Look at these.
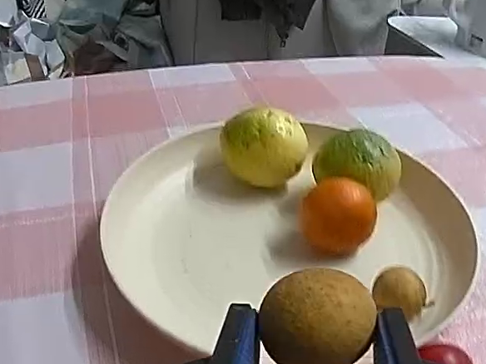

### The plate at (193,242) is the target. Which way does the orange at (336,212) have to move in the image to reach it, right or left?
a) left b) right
a

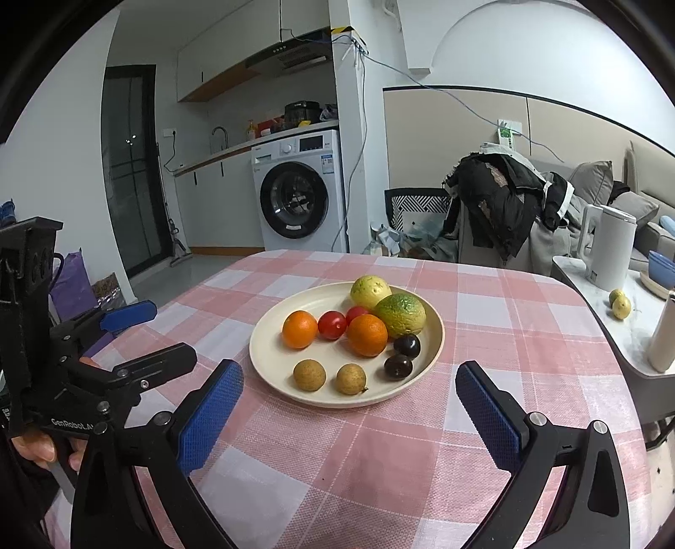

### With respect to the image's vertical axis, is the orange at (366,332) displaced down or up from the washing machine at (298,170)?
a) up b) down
b

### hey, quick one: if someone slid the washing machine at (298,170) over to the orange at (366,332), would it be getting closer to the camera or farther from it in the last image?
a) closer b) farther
a

